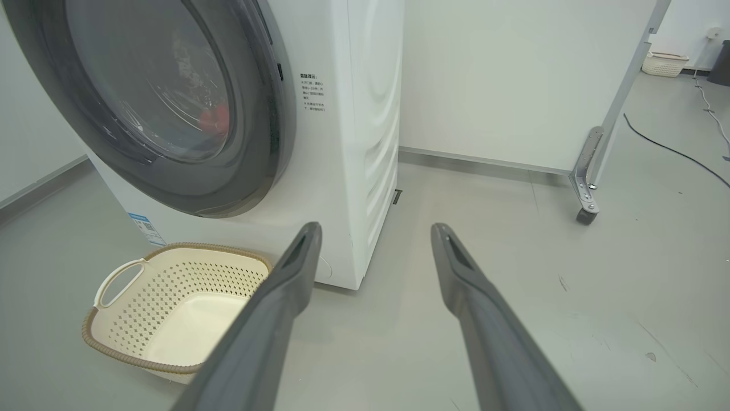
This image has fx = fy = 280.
Query: How far do you reckon the black castor near [586, 216] is from the metal leg near [586, 165]?
Result: 17.5 cm.
Query: Estimate the camera's range to the black castor near [586, 216].
Result: 75.5 cm.
Query: How far does the camera sit from the metal leg near [586, 165]?
Result: 82.5 cm.
Query: What's the camera depth reading for point [623, 75]?
Result: 67.2 cm.
